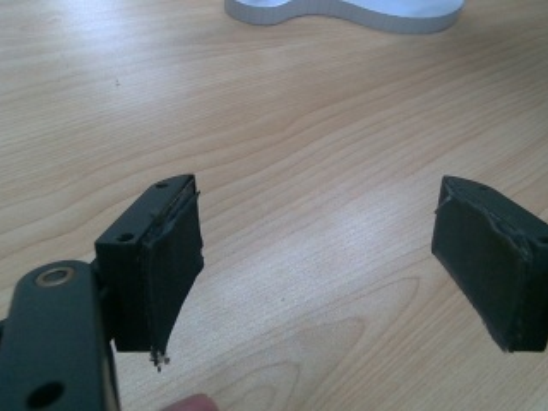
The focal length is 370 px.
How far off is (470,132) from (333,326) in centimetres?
18.1

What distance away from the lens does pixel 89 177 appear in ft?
0.670

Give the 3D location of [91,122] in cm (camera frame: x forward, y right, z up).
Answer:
(22.8, -10.9, 5.0)

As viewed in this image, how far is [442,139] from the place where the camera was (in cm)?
25.1

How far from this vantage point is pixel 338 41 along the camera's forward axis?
311 mm

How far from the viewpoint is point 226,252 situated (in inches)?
7.29

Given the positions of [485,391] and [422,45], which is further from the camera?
[422,45]

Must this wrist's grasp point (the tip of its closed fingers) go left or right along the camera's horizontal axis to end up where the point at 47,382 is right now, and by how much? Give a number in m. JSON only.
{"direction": "left", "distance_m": 0.042}

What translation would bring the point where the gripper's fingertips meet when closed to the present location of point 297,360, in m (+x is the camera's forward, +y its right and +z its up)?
(0.051, -0.001, -0.071)

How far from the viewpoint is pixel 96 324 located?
0.063 m

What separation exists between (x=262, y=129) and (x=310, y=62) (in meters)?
0.088

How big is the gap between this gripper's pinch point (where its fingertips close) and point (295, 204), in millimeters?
99

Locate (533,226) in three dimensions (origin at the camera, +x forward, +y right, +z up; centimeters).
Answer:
(7.5, 5.5, -0.5)

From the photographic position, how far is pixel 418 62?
0.306 m

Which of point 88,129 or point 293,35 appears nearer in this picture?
point 88,129

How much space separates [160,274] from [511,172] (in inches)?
9.62

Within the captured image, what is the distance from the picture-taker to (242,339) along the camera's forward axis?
0.161 m

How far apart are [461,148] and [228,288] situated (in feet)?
0.604

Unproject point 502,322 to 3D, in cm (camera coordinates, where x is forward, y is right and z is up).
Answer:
(7.8, 5.0, -2.6)

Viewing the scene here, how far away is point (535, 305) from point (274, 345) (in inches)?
4.35

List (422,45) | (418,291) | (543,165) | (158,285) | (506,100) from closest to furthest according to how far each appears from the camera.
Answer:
(158,285) → (418,291) → (543,165) → (506,100) → (422,45)

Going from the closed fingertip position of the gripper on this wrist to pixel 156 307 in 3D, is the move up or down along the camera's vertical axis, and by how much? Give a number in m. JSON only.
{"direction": "down", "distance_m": 0.026}

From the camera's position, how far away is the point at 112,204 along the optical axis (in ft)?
0.640

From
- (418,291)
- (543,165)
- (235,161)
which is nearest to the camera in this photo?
(418,291)

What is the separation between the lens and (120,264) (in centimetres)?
7.5

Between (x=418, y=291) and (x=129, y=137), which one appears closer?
(x=418, y=291)

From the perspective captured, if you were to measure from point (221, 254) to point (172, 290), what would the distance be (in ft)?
0.311
